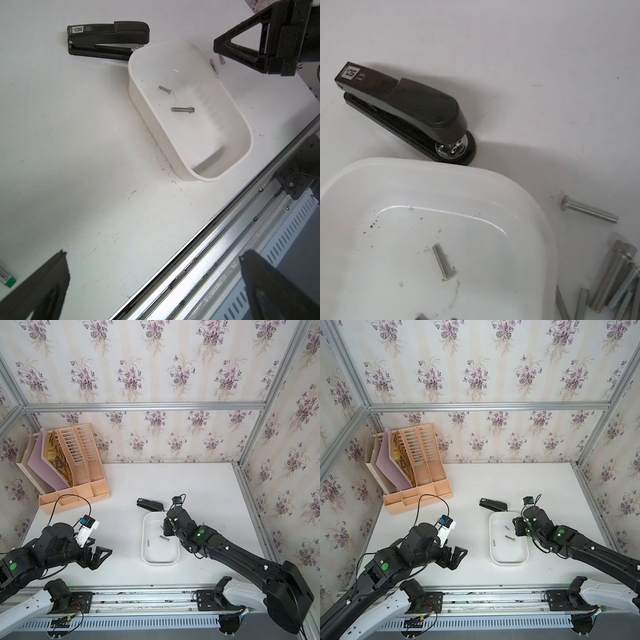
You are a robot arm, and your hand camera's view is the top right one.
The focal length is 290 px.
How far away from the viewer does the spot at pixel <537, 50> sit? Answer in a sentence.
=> From the viewpoint of this photo, the spot at pixel <537, 50> is 295 millimetres away.
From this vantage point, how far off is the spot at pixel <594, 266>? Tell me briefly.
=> The depth of the spot at pixel <594, 266> is 224 millimetres.
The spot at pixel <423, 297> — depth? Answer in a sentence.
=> The spot at pixel <423, 297> lies at roughly 215 millimetres from the camera.
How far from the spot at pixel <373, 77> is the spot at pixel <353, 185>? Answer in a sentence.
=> The real-world distance between the spot at pixel <353, 185> and the spot at pixel <373, 77> is approximately 95 millimetres.
